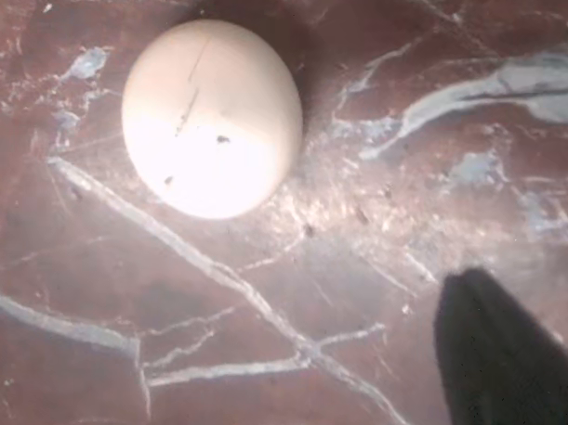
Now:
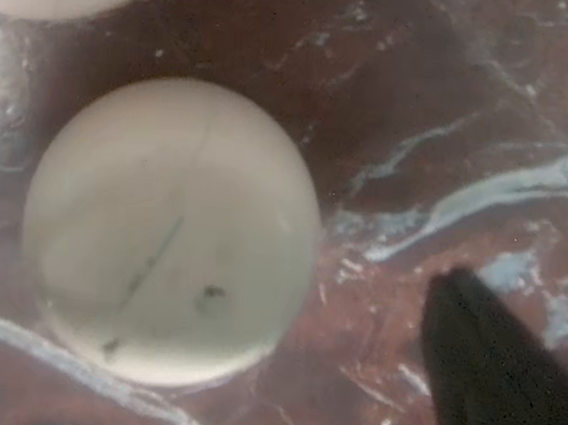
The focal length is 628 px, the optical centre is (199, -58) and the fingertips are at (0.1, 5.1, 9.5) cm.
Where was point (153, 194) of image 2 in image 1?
[179, 74]
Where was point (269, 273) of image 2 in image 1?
[257, 128]
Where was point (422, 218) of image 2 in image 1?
[396, 123]
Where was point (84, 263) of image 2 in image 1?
[145, 124]
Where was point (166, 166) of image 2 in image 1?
[186, 57]
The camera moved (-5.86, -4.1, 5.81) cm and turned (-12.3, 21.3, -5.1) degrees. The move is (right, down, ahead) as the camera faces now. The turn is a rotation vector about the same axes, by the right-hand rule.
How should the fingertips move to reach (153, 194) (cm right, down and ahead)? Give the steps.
Match in image 1: (179, 74)
Lens distortion: small
Without the rotation = (179, 74) rotated by (12.3, -21.3, 5.1) degrees = (-73, -72)
Parallax in y = -72 - 194 = -266 px
Pixels from centre = -72 - (-58) = -14 px
Depth = (focal length * move down - pixels from centre * move ahead) / parallax = (628 * (-4.1) - (-14) * 5.81) / (-266) = (-2574.8 - (-81.34)) / (-266) = -2493.46 / (-266) = 9.4 cm
Right of the camera ≈ -0.7 cm
Down from the camera ≈ 3.5 cm
Offset = (right, down, depth) - fingertips = (-0.7, 3.5, 9.4) - (0.1, 5.1, 9.5) = (-0.8, -1.6, -0.1) cm
Is that point where the fingertips would close? maybe
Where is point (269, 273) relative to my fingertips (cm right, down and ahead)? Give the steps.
Match in image 1: (257, 128)
Lens distortion: small
Without the rotation = (257, 128) rotated by (12.3, -21.3, 5.1) degrees = (9, -15)
Parallax in y = -15 - 273 = -288 px
Pixels from centre = -15 - (-58) = 43 px
Depth = (focal length * move down - pixels from centre * move ahead) / parallax = (628 * (-4.1) - 43 * 5.81) / (-288) = (-2574.8 - 249.83) / (-288) = -2824.63 / (-288) = 9.8 cm
Right of the camera ≈ 1.1 cm
Down from the camera ≈ 4.8 cm
Offset = (right, down, depth) - fingertips = (1.1, 4.8, 9.8) - (0.1, 5.1, 9.5) = (1.0, -0.3, 0.3) cm
Is that point where the fingertips would close? yes
